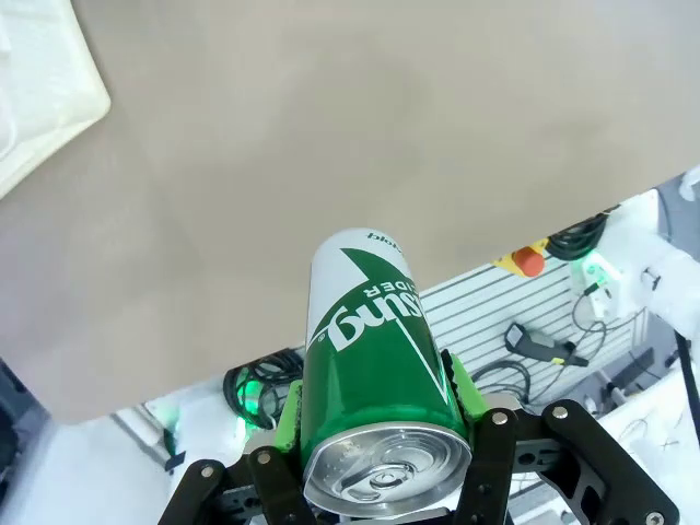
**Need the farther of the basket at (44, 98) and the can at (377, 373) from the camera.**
The basket.

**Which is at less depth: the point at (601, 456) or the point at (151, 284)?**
The point at (601, 456).

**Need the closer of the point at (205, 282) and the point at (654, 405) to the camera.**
The point at (205, 282).

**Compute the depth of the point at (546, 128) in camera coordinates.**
15.6 inches.

